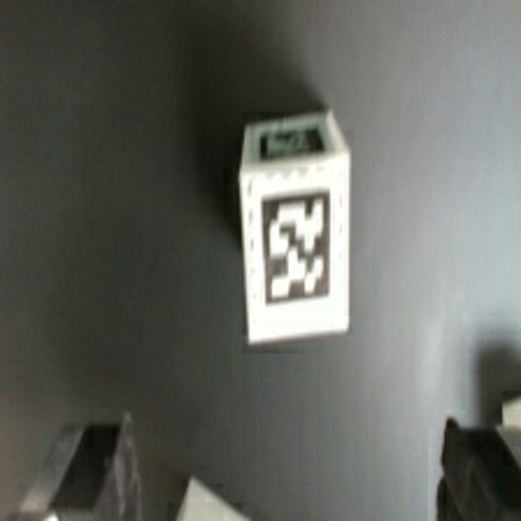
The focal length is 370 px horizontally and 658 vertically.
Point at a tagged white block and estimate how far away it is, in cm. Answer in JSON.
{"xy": [296, 173], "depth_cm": 10.1}
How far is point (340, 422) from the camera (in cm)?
15.6
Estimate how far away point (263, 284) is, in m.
0.109
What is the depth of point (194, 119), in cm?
12.7
